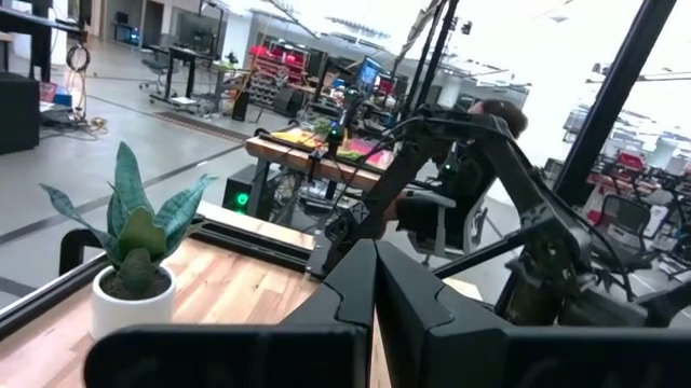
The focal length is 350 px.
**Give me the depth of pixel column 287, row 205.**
I'd estimate 264.9 centimetres.

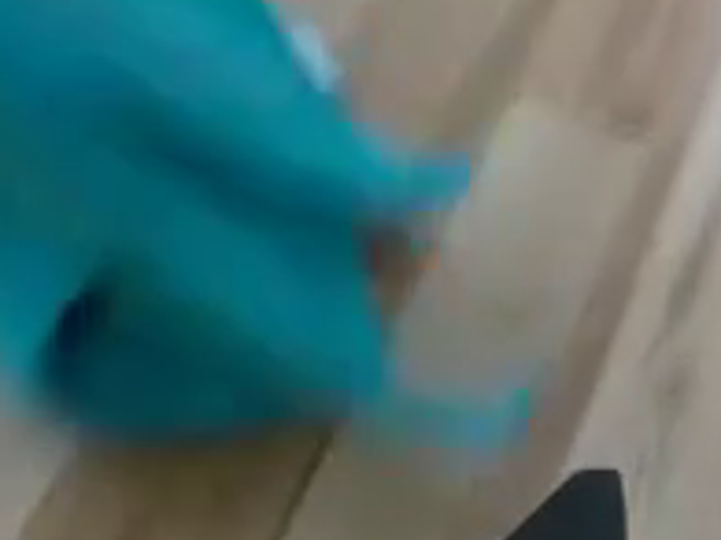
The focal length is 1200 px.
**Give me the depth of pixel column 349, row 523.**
I'd estimate 22.9 centimetres.

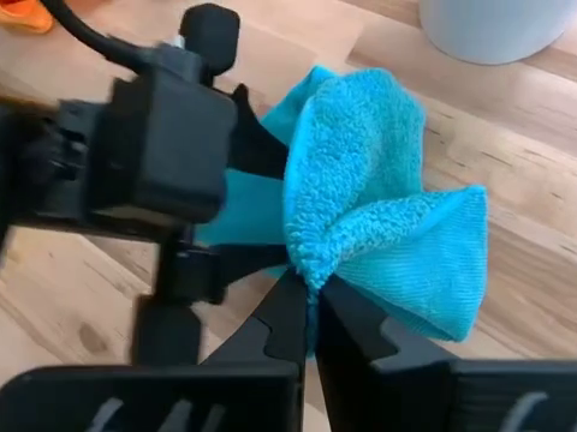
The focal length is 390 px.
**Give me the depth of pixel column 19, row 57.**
I'd estimate 37.8 centimetres.

